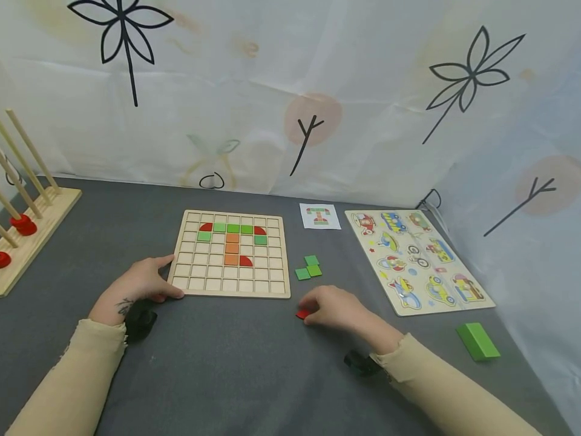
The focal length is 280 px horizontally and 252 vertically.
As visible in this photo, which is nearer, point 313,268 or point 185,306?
point 185,306

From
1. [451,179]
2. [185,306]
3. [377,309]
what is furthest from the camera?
[451,179]

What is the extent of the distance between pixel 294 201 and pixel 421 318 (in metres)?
0.384

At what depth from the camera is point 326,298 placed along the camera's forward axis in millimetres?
435

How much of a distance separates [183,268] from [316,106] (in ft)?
1.366

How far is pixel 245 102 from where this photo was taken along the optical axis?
21.31 inches

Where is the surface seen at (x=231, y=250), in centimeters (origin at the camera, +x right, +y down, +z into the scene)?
(-12.1, 7.3, 56.8)

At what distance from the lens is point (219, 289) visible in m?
0.501

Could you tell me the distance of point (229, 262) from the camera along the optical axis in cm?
54.7

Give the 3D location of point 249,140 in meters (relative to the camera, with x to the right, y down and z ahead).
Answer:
(-0.089, -0.184, 0.603)

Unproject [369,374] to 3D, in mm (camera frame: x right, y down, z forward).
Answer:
(109, 243, 410)

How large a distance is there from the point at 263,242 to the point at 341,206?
24.9 cm

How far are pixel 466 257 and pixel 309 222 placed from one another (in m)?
0.372

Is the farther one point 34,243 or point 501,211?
point 501,211

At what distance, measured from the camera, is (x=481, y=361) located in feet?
1.718

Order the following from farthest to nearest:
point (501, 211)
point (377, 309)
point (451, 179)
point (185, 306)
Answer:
point (451, 179)
point (501, 211)
point (377, 309)
point (185, 306)

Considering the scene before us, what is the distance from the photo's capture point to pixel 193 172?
65.1 cm

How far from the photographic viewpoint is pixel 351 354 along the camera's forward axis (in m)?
0.433

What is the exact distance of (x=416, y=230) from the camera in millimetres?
732

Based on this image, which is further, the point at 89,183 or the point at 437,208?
the point at 437,208

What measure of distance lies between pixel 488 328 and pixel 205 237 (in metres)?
0.583

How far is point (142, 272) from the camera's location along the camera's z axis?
41.5 centimetres

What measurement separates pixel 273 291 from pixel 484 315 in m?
0.423
